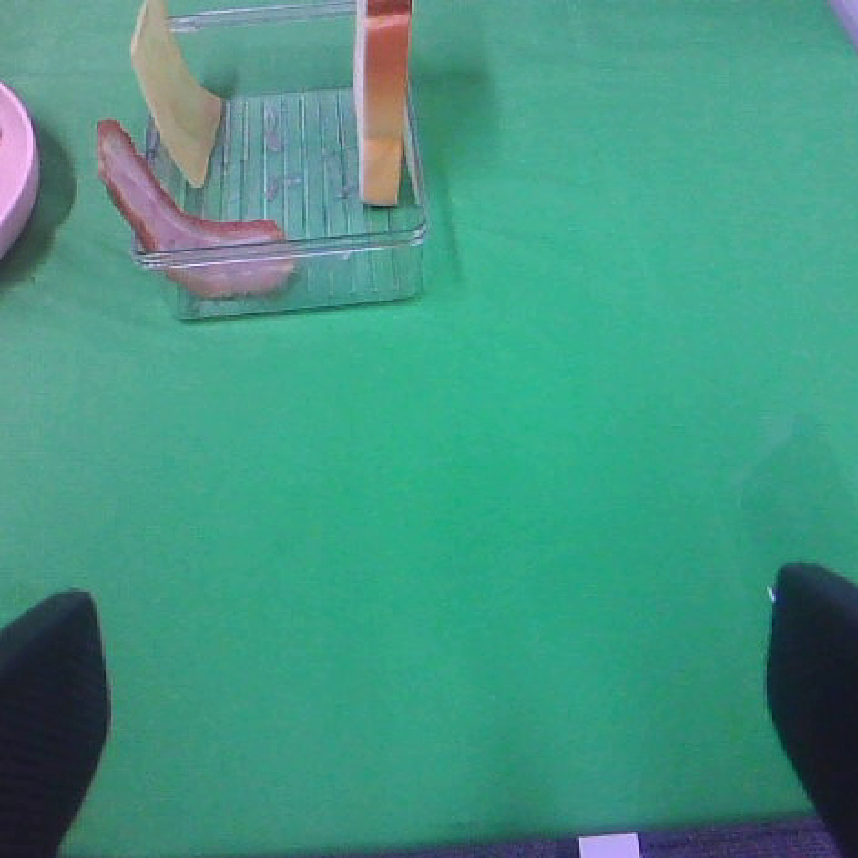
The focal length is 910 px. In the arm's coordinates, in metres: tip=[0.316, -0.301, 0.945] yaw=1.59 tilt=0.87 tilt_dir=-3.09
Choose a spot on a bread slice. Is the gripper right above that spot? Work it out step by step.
Bread slice: at (376, 181)
Spot straight below the gripper: (430, 803)
Offset right in the image ≈ -0.024 m
Offset up in the image ≈ 0.292 m
Image right, in the arm's axes = (cos(yaw), sin(yaw)) = (cos(1.59), sin(1.59)) = (-0.019, 1.000)
Image up, in the arm's axes = (-sin(yaw), cos(yaw)) = (-1.000, -0.019)
Move = offset right × image right + offset up × image up = -0.024 × (-0.019, 1.000) + 0.292 × (-1.000, -0.019) = (-0.292, -0.030) m
New position = tip + move = (0.316, -0.301) + (-0.292, -0.030) = (0.024, -0.331) m
Length of the move = √((-0.292)² + (-0.030)²) = 0.294 m
Lined up (within 0.02 m)? 0.294 ≥ 0.02, so no
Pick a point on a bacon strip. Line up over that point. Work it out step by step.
Bacon strip: at (161, 226)
Spot straight below the gripper: (430, 803)
Offset right in the image ≈ -0.120 m
Offset up in the image ≈ 0.242 m
Image right, in the arm's axes = (cos(yaw), sin(yaw)) = (cos(1.59), sin(1.59)) = (-0.019, 1.000)
Image up, in the arm's axes = (-sin(yaw), cos(yaw)) = (-1.000, -0.019)
Move = offset right × image right + offset up × image up = -0.120 × (-0.019, 1.000) + 0.242 × (-1.000, -0.019) = (-0.240, -0.125) m
New position = tip + move = (0.316, -0.301) + (-0.240, -0.125) = (0.076, -0.426) m
Length of the move = √((-0.240)² + (-0.125)²) = 0.271 m
Already lined up (within 0.02 m)? 0.271 ≥ 0.02, so no
